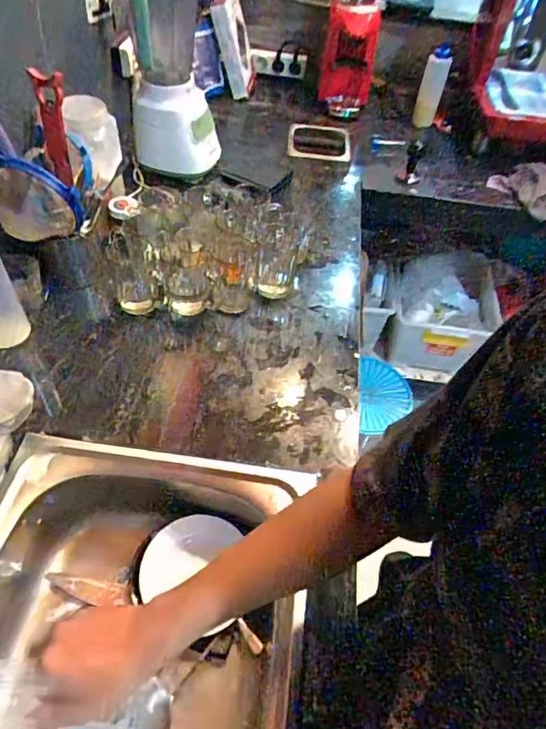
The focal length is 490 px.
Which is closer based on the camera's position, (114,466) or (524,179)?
(114,466)

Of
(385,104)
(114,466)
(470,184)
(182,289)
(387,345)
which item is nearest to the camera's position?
(114,466)

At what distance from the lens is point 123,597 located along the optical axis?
660mm

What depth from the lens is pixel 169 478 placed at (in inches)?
26.33

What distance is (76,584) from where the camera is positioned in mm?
664

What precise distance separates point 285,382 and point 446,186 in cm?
75.6

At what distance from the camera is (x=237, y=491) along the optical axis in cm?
67.4

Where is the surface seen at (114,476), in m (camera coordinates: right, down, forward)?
(-0.213, 0.151, 0.658)

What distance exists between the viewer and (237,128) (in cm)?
134.9

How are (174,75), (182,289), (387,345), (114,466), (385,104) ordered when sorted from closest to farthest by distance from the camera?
(114,466) < (182,289) < (174,75) < (385,104) < (387,345)

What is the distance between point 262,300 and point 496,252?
111.7cm

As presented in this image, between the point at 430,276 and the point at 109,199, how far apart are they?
105.2cm

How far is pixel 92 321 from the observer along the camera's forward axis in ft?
2.796

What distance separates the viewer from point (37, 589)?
65.8cm

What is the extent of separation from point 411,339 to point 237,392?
103.0 centimetres

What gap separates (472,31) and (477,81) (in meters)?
0.110

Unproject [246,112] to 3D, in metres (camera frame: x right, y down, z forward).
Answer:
(-0.075, -0.711, 1.382)

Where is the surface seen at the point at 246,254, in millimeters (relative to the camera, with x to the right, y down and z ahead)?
(-46, -194, 861)

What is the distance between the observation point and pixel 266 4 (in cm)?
135.3

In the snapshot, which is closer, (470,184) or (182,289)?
(182,289)

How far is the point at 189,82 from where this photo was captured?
102.9 cm

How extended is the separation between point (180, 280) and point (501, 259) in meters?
1.278

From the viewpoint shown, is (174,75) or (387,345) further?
(387,345)
